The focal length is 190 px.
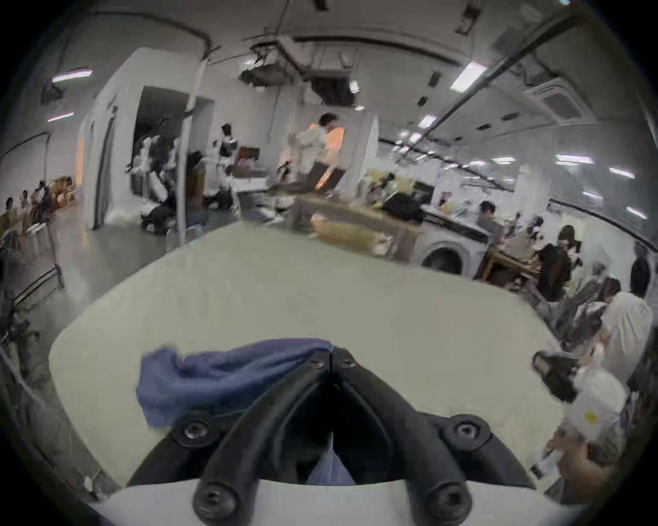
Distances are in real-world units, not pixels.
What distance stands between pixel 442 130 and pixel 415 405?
351.85 inches

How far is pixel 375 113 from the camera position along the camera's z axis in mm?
4634

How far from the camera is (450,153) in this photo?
612.7 cm

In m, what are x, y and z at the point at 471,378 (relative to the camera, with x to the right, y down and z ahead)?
(0.375, 0.303, 0.365)

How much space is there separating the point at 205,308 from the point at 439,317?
0.72 metres

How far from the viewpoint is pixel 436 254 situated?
4.235 feet

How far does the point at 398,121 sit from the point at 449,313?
26.475 ft

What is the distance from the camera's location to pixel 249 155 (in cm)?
428.3

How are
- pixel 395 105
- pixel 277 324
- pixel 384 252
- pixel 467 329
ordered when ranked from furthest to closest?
pixel 395 105, pixel 384 252, pixel 467 329, pixel 277 324

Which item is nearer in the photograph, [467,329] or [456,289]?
[467,329]

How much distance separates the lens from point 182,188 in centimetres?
58.5

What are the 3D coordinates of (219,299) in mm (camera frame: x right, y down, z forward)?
(-289, 95, 458)

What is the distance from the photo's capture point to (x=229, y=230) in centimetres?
87.2

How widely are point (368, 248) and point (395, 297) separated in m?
0.84

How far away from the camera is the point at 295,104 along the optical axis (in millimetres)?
4468

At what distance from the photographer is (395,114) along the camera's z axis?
5.81 meters

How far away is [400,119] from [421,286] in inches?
314.06

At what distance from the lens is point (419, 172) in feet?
21.68

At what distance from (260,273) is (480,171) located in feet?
30.82

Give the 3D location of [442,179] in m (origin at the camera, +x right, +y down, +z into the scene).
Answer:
(4.530, -3.380, 6.493)

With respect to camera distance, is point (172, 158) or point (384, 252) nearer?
point (384, 252)

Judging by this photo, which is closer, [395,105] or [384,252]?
[384,252]

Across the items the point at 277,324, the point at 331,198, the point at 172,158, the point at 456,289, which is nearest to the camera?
the point at 277,324
